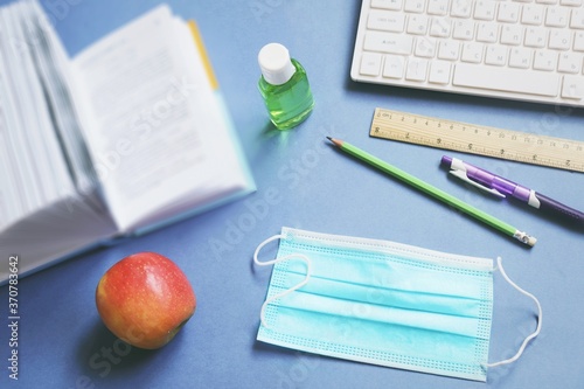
### Let me check the distance from the mask ear loop at pixel <539, 319> to the green pencil at pixel <435, 193>. A rough figure will do.
124 millimetres.

### i need the depth for the book page at pixel <152, 123>
A rough figure will do.
713 millimetres.

### In this picture, how far from the camera is the mask ear loop at pixel <539, 319>? A rough figure will do.
724 millimetres.

### the depth at the white keyboard key at pixel <506, 80>? A rough figure will do.
749 millimetres.

### What is the direct line distance between the blue surgical face mask at pixel <382, 303> and the red apple at pixel <145, 299>? A rough figure will do.
181 millimetres.

